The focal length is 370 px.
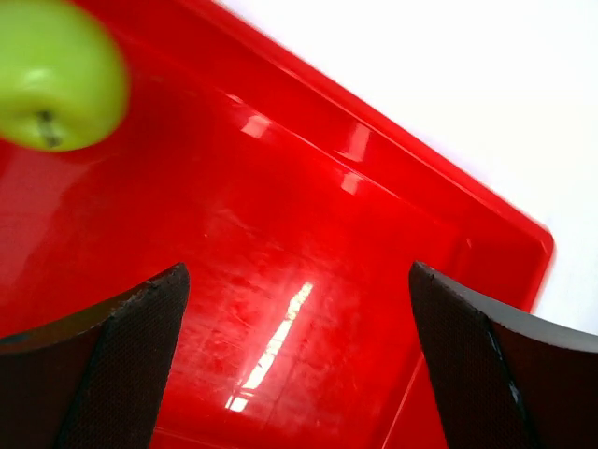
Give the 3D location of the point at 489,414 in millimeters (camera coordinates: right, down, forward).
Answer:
(46, 47, 86)

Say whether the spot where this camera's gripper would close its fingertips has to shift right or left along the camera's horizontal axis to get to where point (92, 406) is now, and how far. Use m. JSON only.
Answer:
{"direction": "left", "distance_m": 0.045}

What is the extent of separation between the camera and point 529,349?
0.233ft

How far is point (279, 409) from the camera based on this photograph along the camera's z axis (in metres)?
0.297

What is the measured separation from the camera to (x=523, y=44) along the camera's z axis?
37.7 centimetres

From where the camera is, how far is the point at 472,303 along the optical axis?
0.323 feet

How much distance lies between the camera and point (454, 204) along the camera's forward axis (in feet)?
0.978

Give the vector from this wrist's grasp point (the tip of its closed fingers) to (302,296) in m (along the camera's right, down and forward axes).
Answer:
(0.003, 0.044, 0.150)

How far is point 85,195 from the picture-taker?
24.5cm

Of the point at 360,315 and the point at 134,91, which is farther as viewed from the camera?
the point at 360,315

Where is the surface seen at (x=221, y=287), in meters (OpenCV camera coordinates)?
(-0.060, 0.050, 0.277)

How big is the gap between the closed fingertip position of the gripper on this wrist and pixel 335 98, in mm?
126

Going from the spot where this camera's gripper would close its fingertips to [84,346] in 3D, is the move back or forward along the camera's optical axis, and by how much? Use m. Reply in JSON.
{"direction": "back", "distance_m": 0.071}

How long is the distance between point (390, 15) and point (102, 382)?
1.152 ft

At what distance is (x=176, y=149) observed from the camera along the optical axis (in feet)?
0.857

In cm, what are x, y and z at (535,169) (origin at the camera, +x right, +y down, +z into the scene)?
(25.5, -5.7, 38.9)

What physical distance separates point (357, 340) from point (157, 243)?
187mm

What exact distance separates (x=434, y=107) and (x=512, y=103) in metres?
0.100

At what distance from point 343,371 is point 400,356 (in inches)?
2.36

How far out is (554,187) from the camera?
0.399 metres

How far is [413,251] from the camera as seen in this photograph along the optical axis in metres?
0.334

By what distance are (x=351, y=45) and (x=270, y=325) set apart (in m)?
0.246

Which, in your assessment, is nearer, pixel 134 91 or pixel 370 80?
pixel 134 91

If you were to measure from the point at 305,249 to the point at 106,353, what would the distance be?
0.714 feet

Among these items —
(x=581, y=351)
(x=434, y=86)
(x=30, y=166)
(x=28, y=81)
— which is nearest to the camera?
(x=581, y=351)

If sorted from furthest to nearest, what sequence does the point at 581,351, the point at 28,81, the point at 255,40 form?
1. the point at 255,40
2. the point at 28,81
3. the point at 581,351
